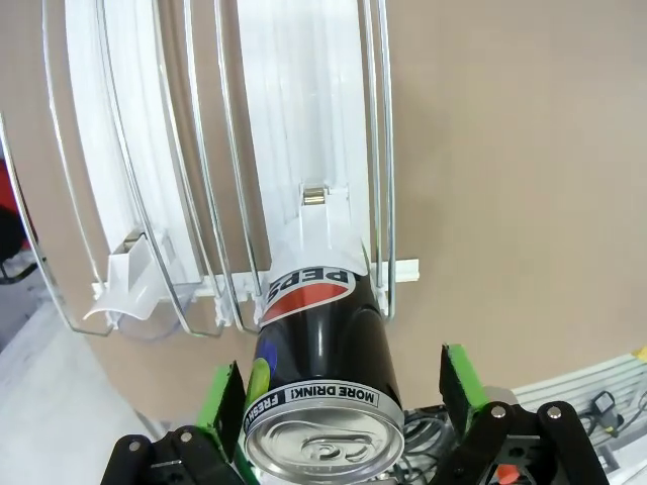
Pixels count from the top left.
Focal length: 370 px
A string stretched from the point at x=37, y=428 to the dispenser located at x=304, y=152 would measure 1.43 metres.
Seen from the camera, of the point at x=379, y=55 and the point at x=345, y=399 the further one is the point at x=379, y=55.
Between the point at x=200, y=29 and the point at x=401, y=317, the nearer to the camera turns out to be the point at x=200, y=29.
